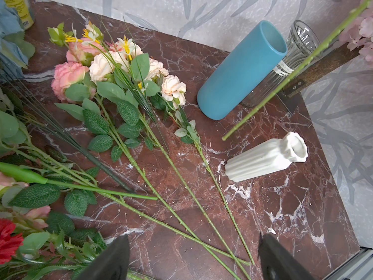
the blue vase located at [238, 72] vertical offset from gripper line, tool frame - 65 mm up
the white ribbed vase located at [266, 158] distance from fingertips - 262 mm
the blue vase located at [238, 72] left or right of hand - Right
